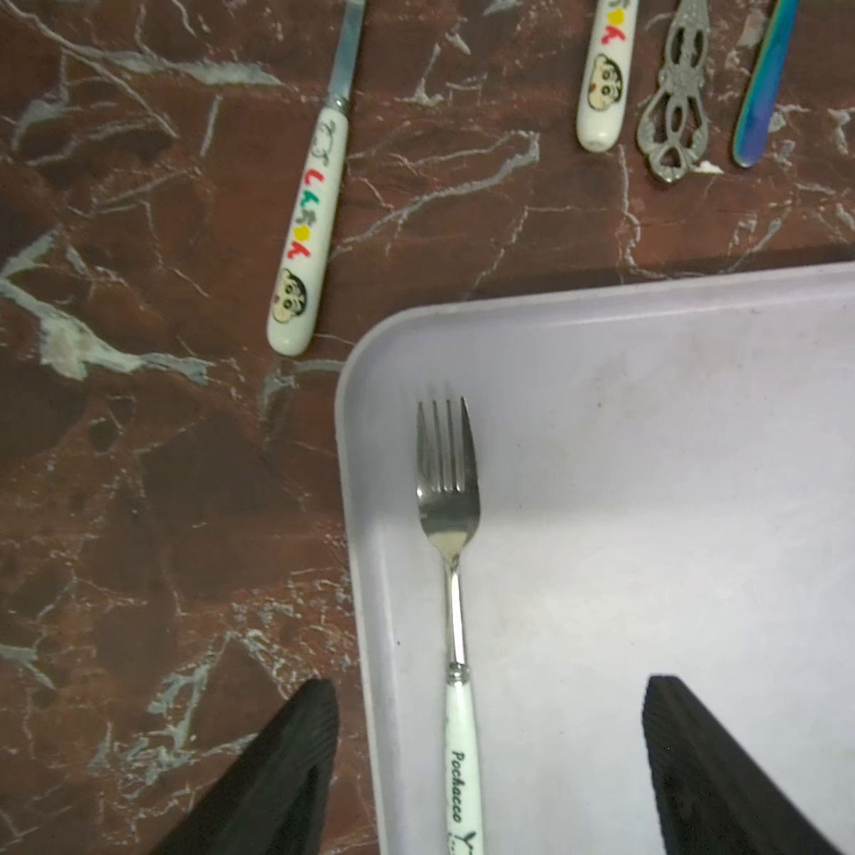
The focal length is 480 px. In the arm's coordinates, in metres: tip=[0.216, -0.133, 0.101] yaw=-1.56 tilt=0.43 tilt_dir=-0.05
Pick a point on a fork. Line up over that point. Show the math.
Fork: pixel (449, 518)
Going straight down, the gripper lands at: (483, 555)
Offset right in the picture ≈ -0.013 m
Offset up in the picture ≈ 0.013 m
Picture right, in the arm's axes = (cos(yaw), sin(yaw)) = (cos(-1.56), sin(-1.56)) = (0.011, -1.000)
Picture up, in the arm's axes = (-sin(yaw), cos(yaw)) = (1.000, 0.011)
Move = offset right × picture right + offset up × picture up = -0.013 × (0.011, -1.000) + 0.013 × (1.000, 0.011) = (0.013, 0.013) m
New position = tip + move = (0.216, -0.133) + (0.013, 0.013) = (0.229, -0.120) m
Length of the move = √(0.013² + 0.013²) = 0.018 m
Lined up before moving (within 0.02 m)? 0.018 < 0.02, so yes
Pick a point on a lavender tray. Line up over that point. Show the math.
Lavender tray: pixel (843, 481)
Going straight down, the gripper lands at: (483, 555)
Offset right in the picture ≈ 0.136 m
Offset up in the picture ≈ 0.027 m
Picture right, in the arm's axes = (cos(yaw), sin(yaw)) = (cos(-1.56), sin(-1.56)) = (0.011, -1.000)
Picture up, in the arm's axes = (-sin(yaw), cos(yaw)) = (1.000, 0.011)
Move = offset right × picture right + offset up × picture up = 0.136 × (0.011, -1.000) + 0.027 × (1.000, 0.011) = (0.028, -0.136) m
New position = tip + move = (0.216, -0.133) + (0.028, -0.136) = (0.244, -0.269) m
Length of the move = √(0.028² + (-0.136)²) = 0.139 m
Lined up before moving (within 0.02 m)? 0.139 ≥ 0.02, so no
